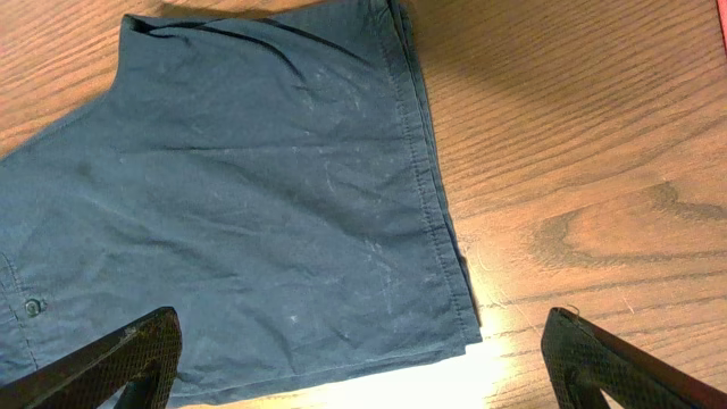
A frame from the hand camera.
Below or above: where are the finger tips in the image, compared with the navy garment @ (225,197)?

Below.

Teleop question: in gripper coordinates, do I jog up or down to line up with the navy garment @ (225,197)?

Down.

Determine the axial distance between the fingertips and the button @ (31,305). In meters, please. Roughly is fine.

Approximately 0.22 m.

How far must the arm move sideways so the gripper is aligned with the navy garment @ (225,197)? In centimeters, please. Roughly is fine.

Left: 11 cm.

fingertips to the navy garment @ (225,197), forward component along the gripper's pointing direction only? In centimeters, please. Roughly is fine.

Approximately 21 cm.

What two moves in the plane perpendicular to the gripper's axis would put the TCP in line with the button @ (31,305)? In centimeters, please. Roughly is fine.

Left: 33 cm, then down: 17 cm.

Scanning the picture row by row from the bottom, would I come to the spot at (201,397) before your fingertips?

Yes.

